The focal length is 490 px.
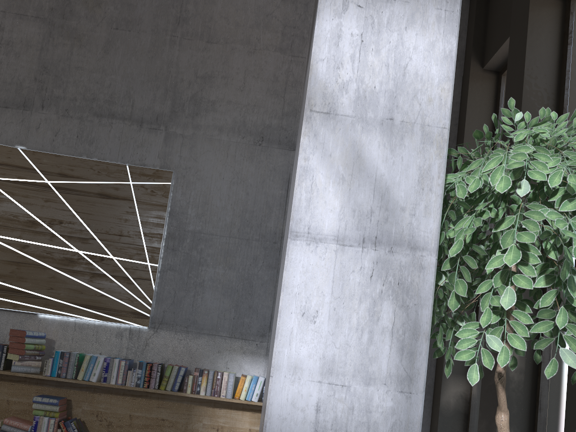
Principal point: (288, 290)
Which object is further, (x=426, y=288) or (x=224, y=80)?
(x=224, y=80)

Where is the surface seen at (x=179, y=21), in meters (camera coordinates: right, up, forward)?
(-1.08, 2.69, 4.93)

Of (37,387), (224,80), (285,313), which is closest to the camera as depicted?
(285,313)

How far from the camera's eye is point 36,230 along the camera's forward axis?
457 cm

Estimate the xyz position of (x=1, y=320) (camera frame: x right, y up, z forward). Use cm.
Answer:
(-263, -28, 454)

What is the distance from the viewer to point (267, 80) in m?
4.93

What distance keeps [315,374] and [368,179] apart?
0.54 m

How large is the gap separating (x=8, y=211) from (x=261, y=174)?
2.37 metres

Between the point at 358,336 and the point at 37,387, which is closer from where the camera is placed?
the point at 358,336

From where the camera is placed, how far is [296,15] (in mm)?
5015

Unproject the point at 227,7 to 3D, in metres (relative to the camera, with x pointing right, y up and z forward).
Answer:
(-0.61, 2.86, 4.98)

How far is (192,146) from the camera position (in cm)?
481

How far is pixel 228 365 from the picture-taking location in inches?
182

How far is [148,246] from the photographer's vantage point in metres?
4.66

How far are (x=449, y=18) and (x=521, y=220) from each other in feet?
2.02

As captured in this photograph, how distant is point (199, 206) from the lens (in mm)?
4753

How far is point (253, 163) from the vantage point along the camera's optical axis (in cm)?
483

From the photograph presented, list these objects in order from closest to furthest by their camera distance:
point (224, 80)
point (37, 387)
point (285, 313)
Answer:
1. point (285, 313)
2. point (37, 387)
3. point (224, 80)

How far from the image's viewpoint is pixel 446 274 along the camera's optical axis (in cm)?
160

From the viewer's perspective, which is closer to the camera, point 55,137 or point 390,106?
point 390,106

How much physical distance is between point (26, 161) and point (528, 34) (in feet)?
14.6

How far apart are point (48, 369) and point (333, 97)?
3.79 m

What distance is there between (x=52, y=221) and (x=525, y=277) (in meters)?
4.41
